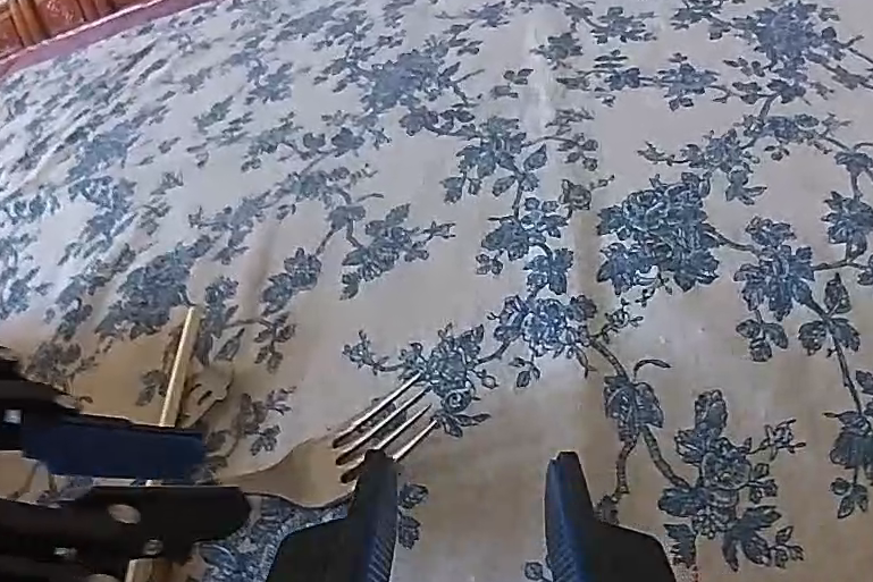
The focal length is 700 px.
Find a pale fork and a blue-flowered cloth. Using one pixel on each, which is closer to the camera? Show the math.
Pale fork: at (319, 472), depth ~ 21.8 cm
Blue-flowered cloth: at (679, 217), depth ~ 26.8 cm
Compare the depths: 21.8 < 26.8
Closer: pale fork
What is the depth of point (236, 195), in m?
0.353
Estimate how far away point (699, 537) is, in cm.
17.6
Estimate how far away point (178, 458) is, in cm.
20.3
